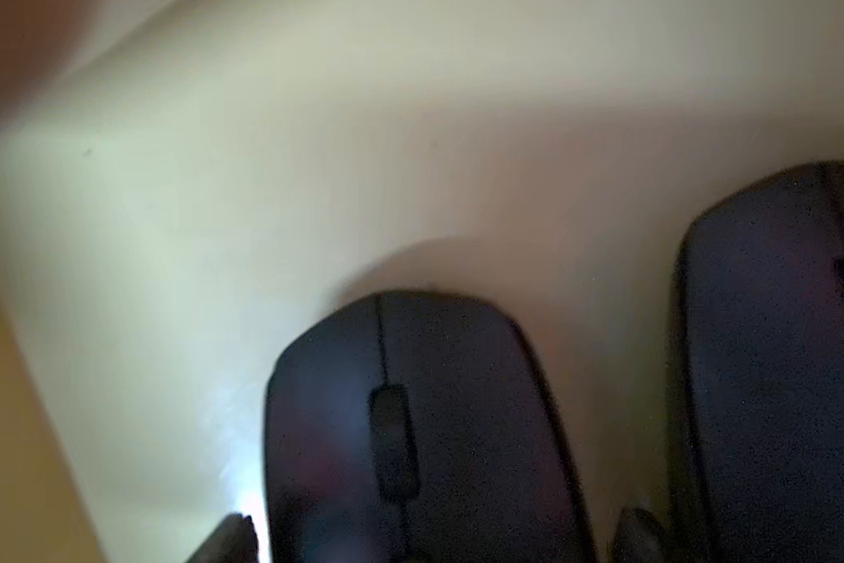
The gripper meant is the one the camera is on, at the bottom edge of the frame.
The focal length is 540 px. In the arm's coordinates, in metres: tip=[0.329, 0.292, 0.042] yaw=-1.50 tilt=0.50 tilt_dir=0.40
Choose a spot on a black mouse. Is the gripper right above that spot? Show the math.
Black mouse: at (435, 562)
Going straight down, the gripper lands at: (443, 545)
Gap right in the image: about 0.001 m
Gap up in the image: about 0.004 m
Image right, in the arm's axes = (cos(yaw), sin(yaw)) = (cos(-1.50), sin(-1.50)) = (0.071, -0.997)
Image up, in the arm's axes = (-sin(yaw), cos(yaw)) = (0.997, 0.071)
Move = gap right * image right + gap up * image up = 0.001 * (0.071, -0.997) + 0.004 * (0.997, 0.071) = (0.004, -0.001) m
New position = tip + move = (0.329, 0.292) + (0.004, -0.001) = (0.333, 0.291) m
Length of the move = sqrt(0.004^2 + (-0.001)^2) = 0.004 m
Lined up (within 0.02 m)? 0.004 < 0.02, so yes
